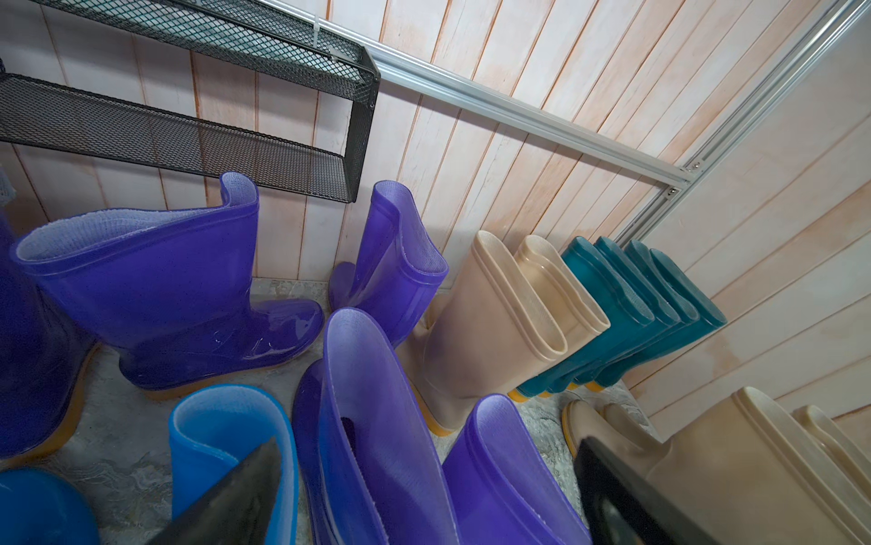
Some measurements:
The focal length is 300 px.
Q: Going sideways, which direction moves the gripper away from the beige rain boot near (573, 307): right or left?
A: Left.
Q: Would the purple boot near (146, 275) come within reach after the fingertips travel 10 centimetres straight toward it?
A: No.
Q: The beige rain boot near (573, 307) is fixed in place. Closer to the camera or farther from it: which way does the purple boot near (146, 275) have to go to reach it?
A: Farther.
